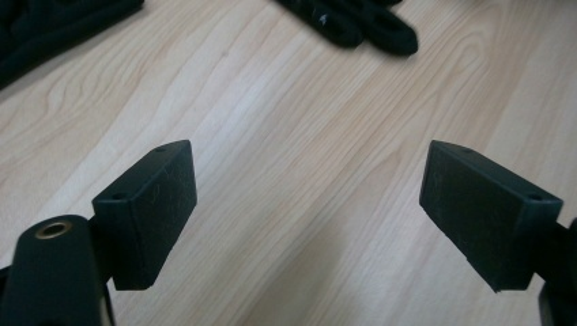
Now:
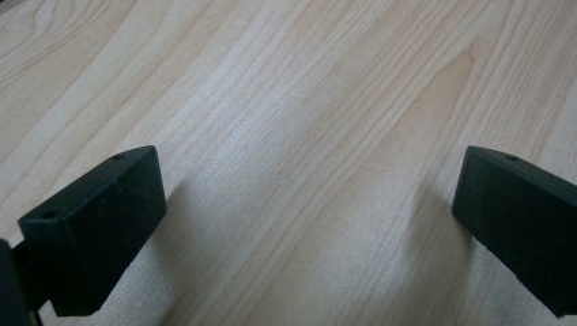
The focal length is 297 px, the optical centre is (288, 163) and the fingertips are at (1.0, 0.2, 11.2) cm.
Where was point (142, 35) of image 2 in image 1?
[140, 121]
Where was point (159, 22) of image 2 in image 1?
[155, 109]
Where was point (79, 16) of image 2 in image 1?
[87, 99]
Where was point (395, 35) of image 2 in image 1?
[343, 135]
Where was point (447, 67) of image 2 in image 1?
[379, 166]
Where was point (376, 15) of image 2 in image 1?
[330, 116]
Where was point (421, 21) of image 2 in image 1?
[364, 123]
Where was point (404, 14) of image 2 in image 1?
[352, 116]
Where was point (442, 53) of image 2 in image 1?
[377, 153]
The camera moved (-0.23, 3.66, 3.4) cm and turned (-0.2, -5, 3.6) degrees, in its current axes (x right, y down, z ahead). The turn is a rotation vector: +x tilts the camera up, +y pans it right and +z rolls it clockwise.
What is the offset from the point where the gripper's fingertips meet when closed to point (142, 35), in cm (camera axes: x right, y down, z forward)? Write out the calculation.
Same point in image 1: (140, 121)
Lens distortion: small
Corrected for the turn = (140, 121) rotated by (0.2, 5, -3.6) degrees = (169, 130)
Disparity in y = 130 - 35 = 95 px
Pixels from centre = 130 - 163 = -33 px
Depth = (focal length * move down - pixels from centre * move ahead) / disparity = (297 * 3.66 - (-33) * 3.4) / 95 = (1087.02 - (-112.2)) / 95 = 1199.22 / 95 = 12.6 cm
Right of the camera = (x - centre x) * depth / focal length = (142 - 288) * 12.6 / 297 = -6.2 cm
Down from the camera = (y - centre y) * depth / focal length = (35 - 163) * 12.6 / 297 = -5.4 cm
From the fingertips = (right, down, depth) - fingertips = (-6.2, -5.4, 12.6) - (1.0, 0.2, 11.2) = (-7.2, -5.6, 1.4) cm
Would the fingertips close on that exact spot? no
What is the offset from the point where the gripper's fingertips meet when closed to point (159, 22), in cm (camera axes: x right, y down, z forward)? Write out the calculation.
Same point in image 1: (155, 109)
Lens distortion: small
Corrected for the turn = (155, 109) rotated by (0.2, 5, -3.6) degrees = (182, 117)
Disparity in y = 117 - 22 = 95 px
Pixels from centre = 117 - 163 = -46 px
Depth = (focal length * move down - pixels from centre * move ahead) / disparity = (297 * 3.66 - (-46) * 3.4) / 95 = (1087.02 - (-156.4)) / 95 = 1243.42 / 95 = 13.1 cm
Right of the camera = (x - centre x) * depth / focal length = (159 - 288) * 13.1 / 297 = -5.7 cm
Down from the camera = (y - centre y) * depth / focal length = (22 - 163) * 13.1 / 297 = -6.2 cm
From the fingertips = (right, down, depth) - fingertips = (-5.7, -6.2, 13.1) - (1.0, 0.2, 11.2) = (-6.7, -6.4, 1.9) cm
Would the fingertips close on that exact spot? no
